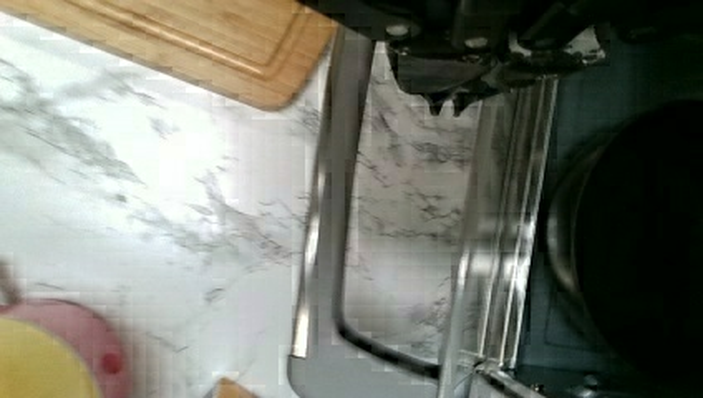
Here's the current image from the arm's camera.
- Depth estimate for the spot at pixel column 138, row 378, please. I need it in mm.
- Somewhere near 327mm.
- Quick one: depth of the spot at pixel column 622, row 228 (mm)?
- 323mm or so.
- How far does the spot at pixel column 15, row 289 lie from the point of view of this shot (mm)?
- That's 312mm.
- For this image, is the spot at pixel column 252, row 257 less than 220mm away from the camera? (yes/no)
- no
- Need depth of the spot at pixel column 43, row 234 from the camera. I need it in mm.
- I'd say 314mm.
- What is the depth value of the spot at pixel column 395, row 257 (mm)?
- Close to 361mm.
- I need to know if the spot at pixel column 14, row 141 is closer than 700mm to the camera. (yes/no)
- yes
